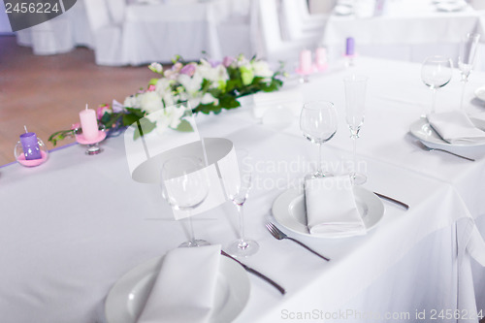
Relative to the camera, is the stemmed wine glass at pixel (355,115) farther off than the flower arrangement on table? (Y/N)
N
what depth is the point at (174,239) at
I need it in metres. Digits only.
1.31
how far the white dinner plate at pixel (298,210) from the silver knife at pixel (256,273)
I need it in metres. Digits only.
0.22
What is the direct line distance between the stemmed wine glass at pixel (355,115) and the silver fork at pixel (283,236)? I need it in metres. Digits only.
0.37
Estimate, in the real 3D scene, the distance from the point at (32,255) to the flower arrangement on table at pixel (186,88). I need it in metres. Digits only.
0.74
